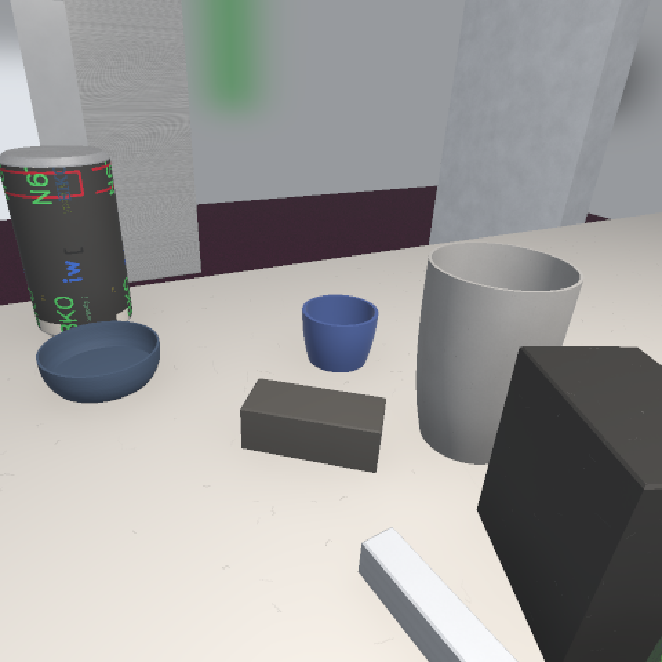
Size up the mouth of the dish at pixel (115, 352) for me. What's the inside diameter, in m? 0.07 m
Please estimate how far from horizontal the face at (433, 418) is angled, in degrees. 80°
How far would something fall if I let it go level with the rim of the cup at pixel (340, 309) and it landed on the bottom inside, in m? 0.03 m
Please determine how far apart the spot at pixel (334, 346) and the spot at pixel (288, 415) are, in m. 0.08 m
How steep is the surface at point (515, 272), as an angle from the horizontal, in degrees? 90°
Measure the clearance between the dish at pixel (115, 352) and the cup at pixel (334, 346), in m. 0.09 m
